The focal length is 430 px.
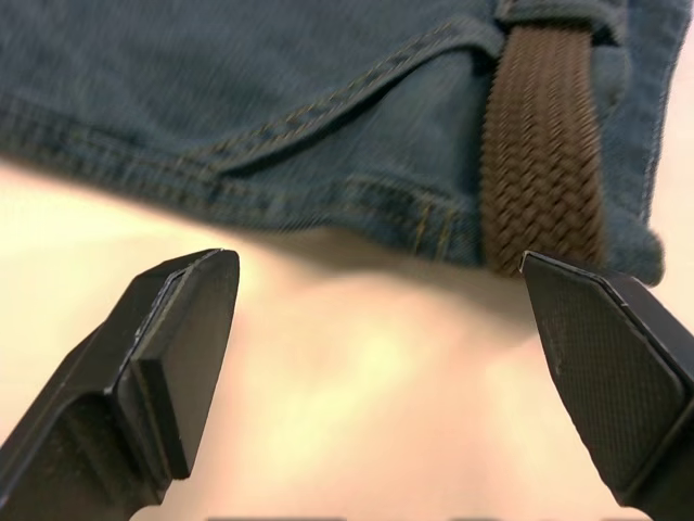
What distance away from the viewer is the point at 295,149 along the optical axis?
123 mm

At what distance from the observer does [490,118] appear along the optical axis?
0.12m

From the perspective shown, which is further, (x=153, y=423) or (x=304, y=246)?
(x=304, y=246)

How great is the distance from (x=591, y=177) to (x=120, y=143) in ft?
0.40

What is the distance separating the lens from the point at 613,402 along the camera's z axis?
67 mm

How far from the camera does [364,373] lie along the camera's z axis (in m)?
0.11

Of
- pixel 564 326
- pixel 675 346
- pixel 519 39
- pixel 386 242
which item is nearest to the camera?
pixel 675 346

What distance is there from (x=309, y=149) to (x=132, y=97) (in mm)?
51

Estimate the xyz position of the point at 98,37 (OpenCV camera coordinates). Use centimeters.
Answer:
(-7.0, -6.3, 12.1)

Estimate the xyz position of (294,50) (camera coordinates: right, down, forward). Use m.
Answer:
(-0.016, -0.065, 0.134)

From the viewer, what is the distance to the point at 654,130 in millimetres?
155

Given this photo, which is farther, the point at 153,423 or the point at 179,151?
the point at 179,151

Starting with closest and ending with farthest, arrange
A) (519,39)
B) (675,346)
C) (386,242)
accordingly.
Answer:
1. (675,346)
2. (386,242)
3. (519,39)

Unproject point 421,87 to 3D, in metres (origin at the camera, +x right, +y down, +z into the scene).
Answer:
(0.023, -0.052, 0.129)

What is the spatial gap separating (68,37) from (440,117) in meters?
0.11

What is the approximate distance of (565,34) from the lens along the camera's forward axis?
146 millimetres

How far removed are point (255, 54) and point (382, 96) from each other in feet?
0.13

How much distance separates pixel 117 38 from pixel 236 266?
0.08 meters

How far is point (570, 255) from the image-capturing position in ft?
0.34

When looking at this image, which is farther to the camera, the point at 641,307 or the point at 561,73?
the point at 561,73

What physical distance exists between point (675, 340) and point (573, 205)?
0.05 meters

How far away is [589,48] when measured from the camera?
14.1 centimetres

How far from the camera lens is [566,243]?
10.4cm
